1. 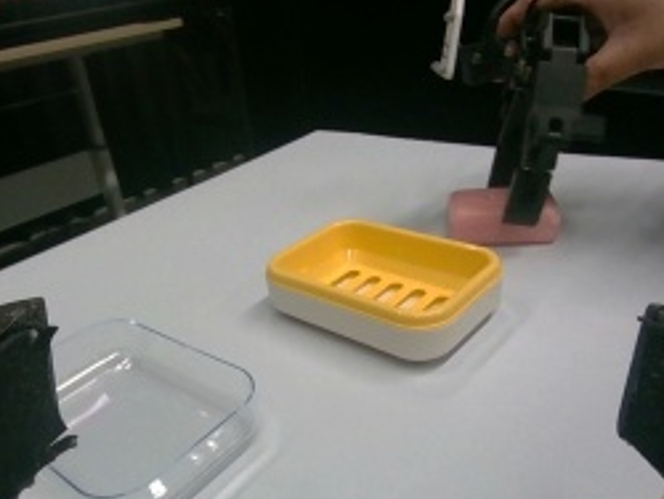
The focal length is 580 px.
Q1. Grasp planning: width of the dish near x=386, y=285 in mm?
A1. 140 mm

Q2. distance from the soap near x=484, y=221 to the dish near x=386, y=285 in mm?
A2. 101 mm

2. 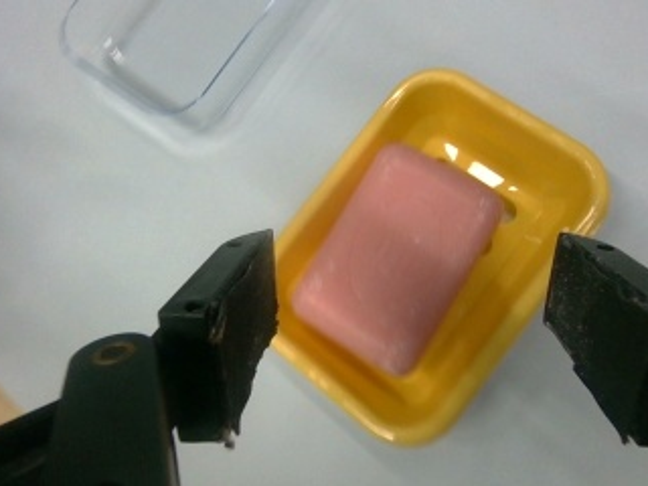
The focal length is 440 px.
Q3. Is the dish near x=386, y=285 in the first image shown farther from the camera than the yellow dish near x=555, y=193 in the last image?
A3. Yes

